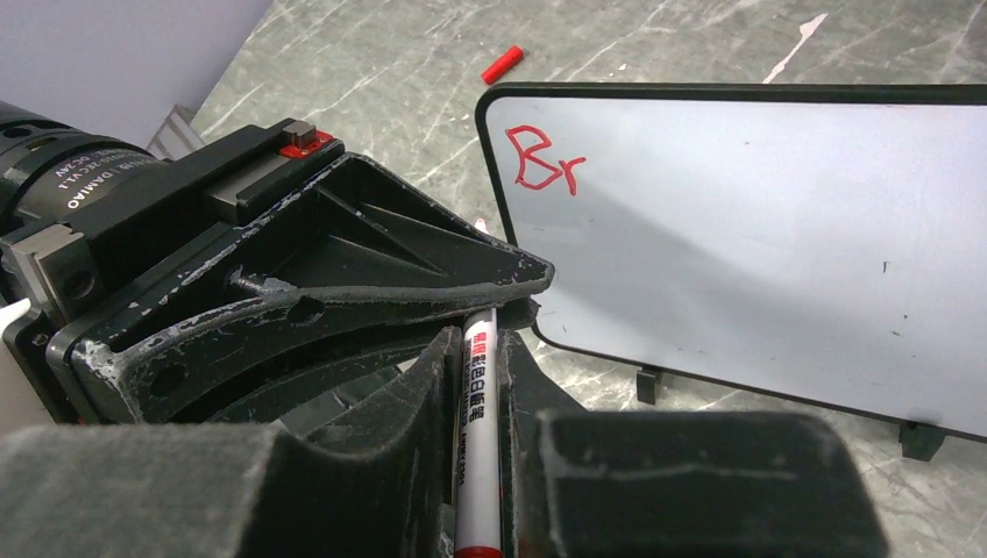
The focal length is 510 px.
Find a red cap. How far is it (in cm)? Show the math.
Position in the image: (504, 64)
Opposite edges: (484, 81), (521, 49)
Size in pixels = √((521 - 484)² + (81 - 49)²) = 49 px
Real size ≈ 4.3 cm
Depth = focal length × real size / size in pixels = 510 × 4.3 / 49 = 44.8 cm
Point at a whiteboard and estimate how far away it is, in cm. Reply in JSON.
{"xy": [757, 231], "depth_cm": 23.7}
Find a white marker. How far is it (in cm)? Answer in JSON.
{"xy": [478, 441], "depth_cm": 11.7}
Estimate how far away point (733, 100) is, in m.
0.20
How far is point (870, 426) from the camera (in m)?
0.32
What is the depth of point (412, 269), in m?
0.16
